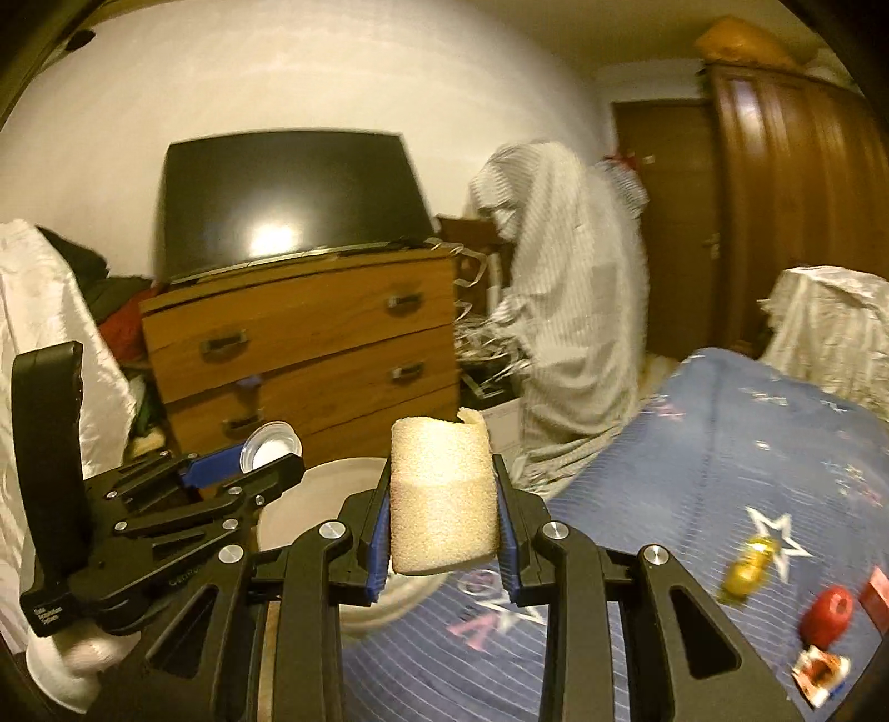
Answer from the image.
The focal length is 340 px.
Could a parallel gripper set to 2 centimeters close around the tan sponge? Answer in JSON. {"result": false}
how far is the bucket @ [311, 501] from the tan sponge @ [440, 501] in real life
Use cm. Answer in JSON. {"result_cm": 40.5}
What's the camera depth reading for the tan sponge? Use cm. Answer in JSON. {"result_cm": 9.0}
